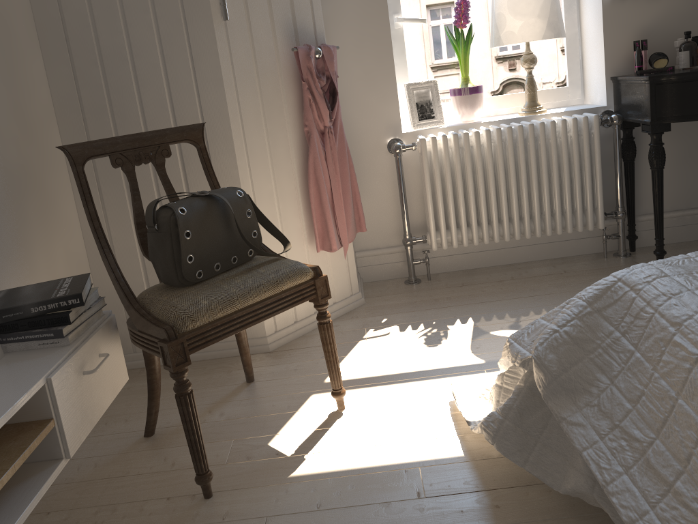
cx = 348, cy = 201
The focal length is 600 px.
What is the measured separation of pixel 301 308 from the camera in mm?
2412

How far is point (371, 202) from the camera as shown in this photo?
2855 mm

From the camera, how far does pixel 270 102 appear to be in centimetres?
226

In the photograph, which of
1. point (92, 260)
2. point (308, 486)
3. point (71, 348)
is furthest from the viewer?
point (92, 260)

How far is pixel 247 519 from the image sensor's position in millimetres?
1401

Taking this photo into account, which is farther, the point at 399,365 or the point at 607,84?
the point at 607,84

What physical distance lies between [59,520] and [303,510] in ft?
2.02

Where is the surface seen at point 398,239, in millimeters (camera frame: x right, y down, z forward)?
(238, 185, 2892)

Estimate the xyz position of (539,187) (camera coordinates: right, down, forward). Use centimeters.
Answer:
(87, -6, 276)

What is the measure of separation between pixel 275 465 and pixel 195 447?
24 cm

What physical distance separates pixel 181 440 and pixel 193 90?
115 cm

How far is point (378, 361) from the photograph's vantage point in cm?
209

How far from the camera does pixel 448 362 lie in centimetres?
202

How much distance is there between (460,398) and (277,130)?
1.17m

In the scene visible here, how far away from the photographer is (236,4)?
6.99ft

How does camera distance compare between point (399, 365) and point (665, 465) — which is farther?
point (399, 365)

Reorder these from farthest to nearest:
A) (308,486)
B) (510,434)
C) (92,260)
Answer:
(92,260)
(308,486)
(510,434)

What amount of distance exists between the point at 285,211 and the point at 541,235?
3.91 ft

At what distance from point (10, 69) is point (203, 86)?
59cm

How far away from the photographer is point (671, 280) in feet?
3.81

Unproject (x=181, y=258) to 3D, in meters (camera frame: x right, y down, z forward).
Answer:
(-0.43, 0.15, 1.55)

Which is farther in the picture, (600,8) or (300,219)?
(600,8)

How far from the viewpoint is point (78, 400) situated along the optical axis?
1.37 m
